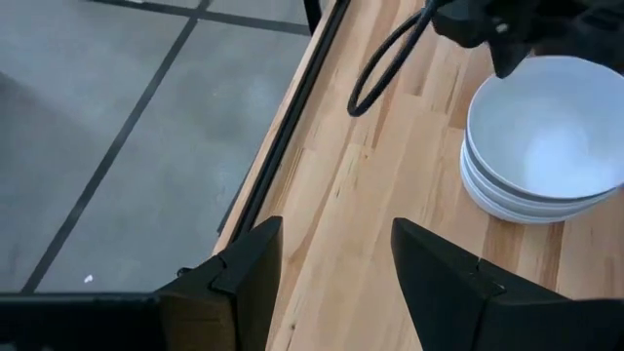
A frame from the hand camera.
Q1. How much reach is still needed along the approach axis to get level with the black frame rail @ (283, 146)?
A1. roughly 41.8 centimetres

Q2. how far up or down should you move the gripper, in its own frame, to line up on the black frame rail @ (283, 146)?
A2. down by 7.5 centimetres

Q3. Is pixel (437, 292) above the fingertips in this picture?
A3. no

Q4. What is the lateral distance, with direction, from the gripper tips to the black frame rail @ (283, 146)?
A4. left by 6.3 centimetres

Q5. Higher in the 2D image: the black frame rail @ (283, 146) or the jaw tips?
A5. the black frame rail @ (283, 146)

